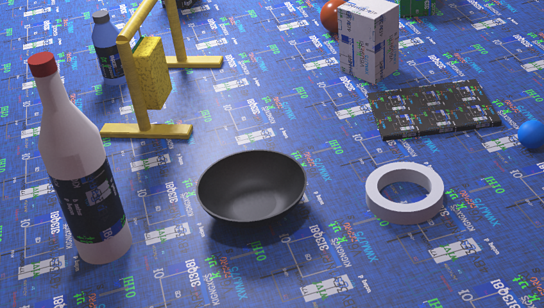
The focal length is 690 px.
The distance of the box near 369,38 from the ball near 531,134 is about 32.2 cm.
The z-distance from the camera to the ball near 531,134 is 101.4 cm.
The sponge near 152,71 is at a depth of 110.6 cm.
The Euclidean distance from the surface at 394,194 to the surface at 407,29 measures 50.3 cm.
